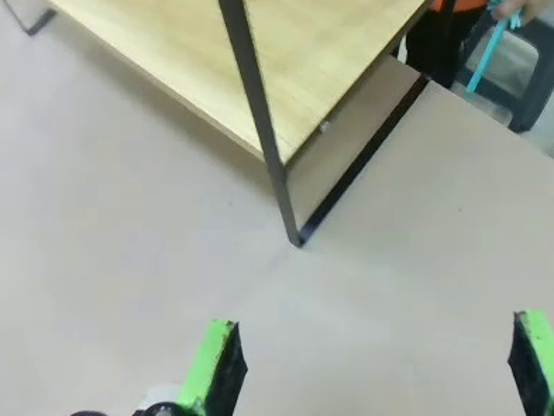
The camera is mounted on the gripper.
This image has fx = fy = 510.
1. Is the spot at pixel x=21, y=262 nearer to the point the photo was taken from than the spot at pixel x=348, y=358? (Y/N)
N
2. Which is at a greater distance from the camera, the spot at pixel x=432, y=189 or the spot at pixel x=291, y=150?
the spot at pixel x=432, y=189
3. Work out how far the spot at pixel x=214, y=240 is from the camera's viewpoint. (in metres) Round it.
0.43 m
4. How far is the spot at pixel x=93, y=294 from me, looking through this camera, in metres? Round it.
0.44 m
5. What's the z-distance of the spot at pixel x=237, y=117 from the camera, in metres? Round it.
0.28 m
6. Please estimate how far the spot at pixel x=93, y=294 lies from the spot at pixel x=214, y=240. (in metres) Round it.
0.12 m
